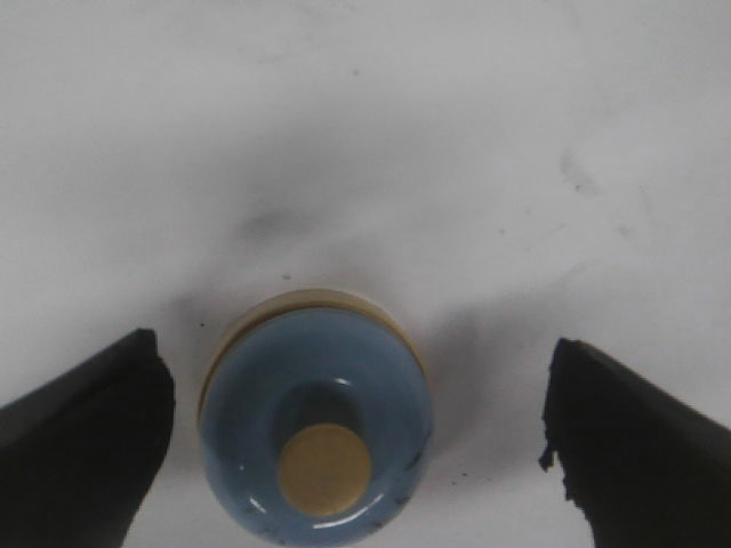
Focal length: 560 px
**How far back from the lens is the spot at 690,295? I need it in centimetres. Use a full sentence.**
In camera coordinates, the spot at 690,295 has a depth of 17.8 centimetres.

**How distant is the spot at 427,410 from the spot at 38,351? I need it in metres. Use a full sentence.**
The distance of the spot at 38,351 from the spot at 427,410 is about 0.104 metres.

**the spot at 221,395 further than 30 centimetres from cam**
no

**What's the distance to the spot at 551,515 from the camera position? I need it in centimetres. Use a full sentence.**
The spot at 551,515 appears at a camera distance of 17.4 centimetres.

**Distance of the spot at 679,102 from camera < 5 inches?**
no

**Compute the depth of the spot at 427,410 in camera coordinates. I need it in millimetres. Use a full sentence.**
The camera is separated from the spot at 427,410 by 140 millimetres.

